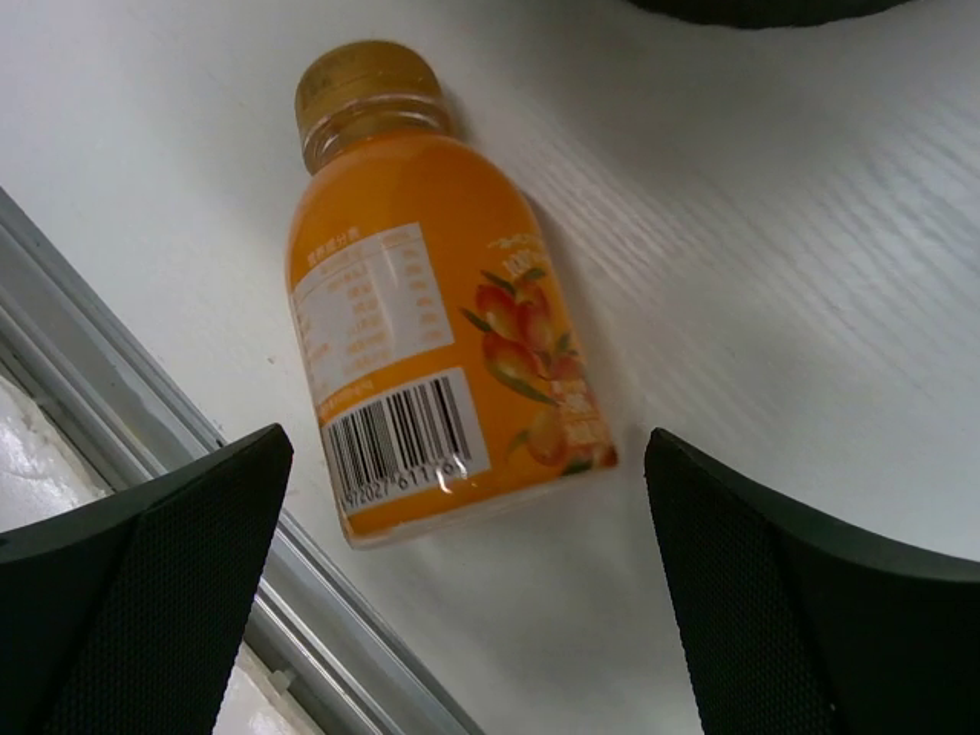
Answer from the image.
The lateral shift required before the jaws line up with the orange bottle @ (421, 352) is 7 millimeters to the left.
